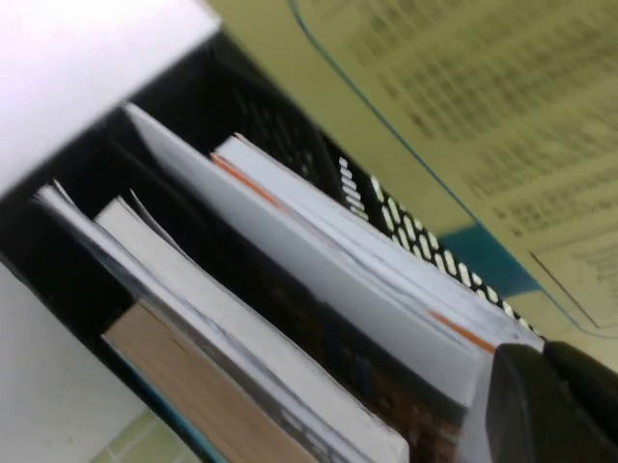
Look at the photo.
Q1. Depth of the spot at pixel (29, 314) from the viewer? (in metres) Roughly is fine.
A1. The depth is 0.39 m.

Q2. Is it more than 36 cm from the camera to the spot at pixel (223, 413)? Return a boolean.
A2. false

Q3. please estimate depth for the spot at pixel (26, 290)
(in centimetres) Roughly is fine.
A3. Roughly 37 cm from the viewpoint.

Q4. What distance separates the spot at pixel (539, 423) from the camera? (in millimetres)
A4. It's roughly 85 mm from the lens.

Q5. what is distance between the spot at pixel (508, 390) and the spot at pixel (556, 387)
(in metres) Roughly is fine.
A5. About 0.01 m, straight-line.

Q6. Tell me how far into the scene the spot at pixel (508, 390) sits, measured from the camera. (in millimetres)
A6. Maybe 103 mm.

